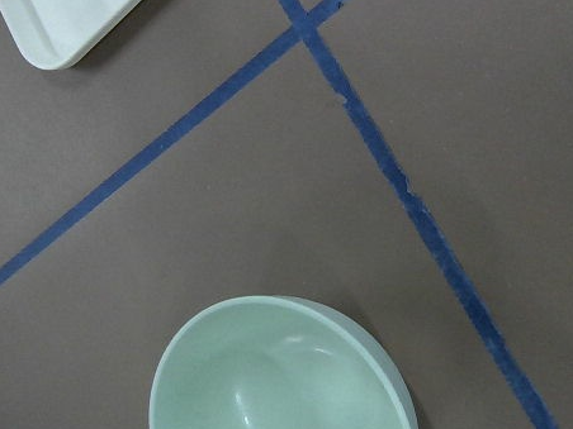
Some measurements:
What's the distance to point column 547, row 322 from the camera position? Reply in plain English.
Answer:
Seen from the camera, point column 547, row 322 lies at a depth of 262 mm.
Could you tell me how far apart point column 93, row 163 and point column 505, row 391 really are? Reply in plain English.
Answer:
A straight line from point column 93, row 163 to point column 505, row 391 would be 275 mm long.
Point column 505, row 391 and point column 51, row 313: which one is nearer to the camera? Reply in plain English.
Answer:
Between point column 505, row 391 and point column 51, row 313, the one more in the foreground is point column 505, row 391.
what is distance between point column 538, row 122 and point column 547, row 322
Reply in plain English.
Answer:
distance from point column 538, row 122 to point column 547, row 322 is roughly 91 mm
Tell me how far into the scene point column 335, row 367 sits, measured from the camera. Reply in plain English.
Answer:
Point column 335, row 367 has a depth from the camera of 303 mm.
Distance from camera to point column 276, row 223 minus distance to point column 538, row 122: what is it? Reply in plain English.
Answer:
Relative to the camera, point column 276, row 223 is deeper than point column 538, row 122 by 67 mm.
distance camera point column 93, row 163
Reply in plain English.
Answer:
Measured from the camera, point column 93, row 163 is 381 mm away.
